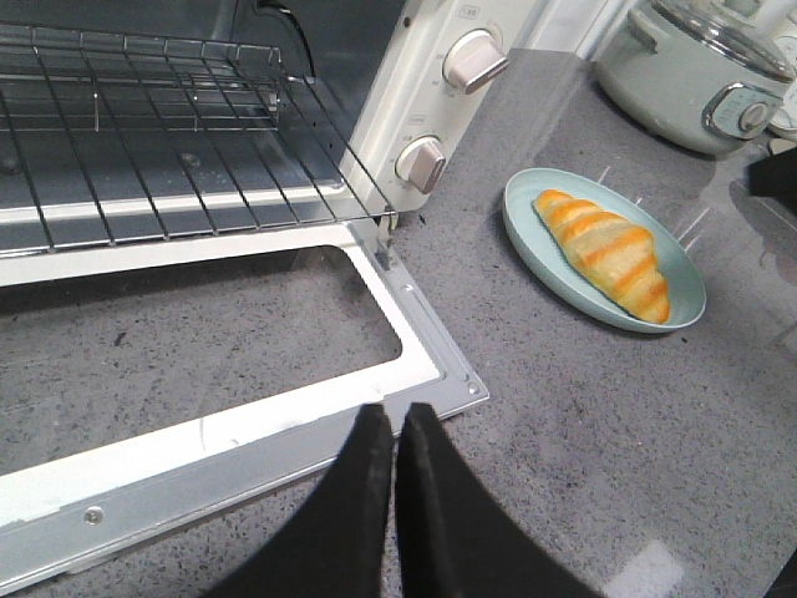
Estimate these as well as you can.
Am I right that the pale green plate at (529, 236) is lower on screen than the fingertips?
no
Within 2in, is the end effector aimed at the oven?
no
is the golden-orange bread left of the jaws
no
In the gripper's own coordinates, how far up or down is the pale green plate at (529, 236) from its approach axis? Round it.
3in down
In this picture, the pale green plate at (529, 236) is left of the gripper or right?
right
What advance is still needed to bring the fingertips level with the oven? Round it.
13in
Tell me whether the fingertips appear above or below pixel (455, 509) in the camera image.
above
